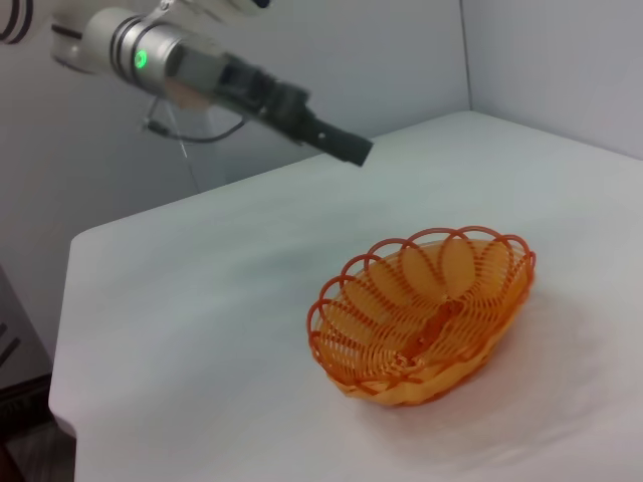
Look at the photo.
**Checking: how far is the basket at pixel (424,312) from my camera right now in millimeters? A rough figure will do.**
approximately 439 mm

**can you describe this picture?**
an empty-looking orange woven basket sits on a white table, with a robot arm reaching in from the upper left.

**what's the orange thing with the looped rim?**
it's a woven basket.

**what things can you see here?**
an orange woven basket, a white table, and part of a robot arm with a gripper.

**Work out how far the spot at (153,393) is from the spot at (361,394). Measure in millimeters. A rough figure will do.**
approximately 186 mm

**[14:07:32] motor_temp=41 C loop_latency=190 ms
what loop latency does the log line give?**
190 ms

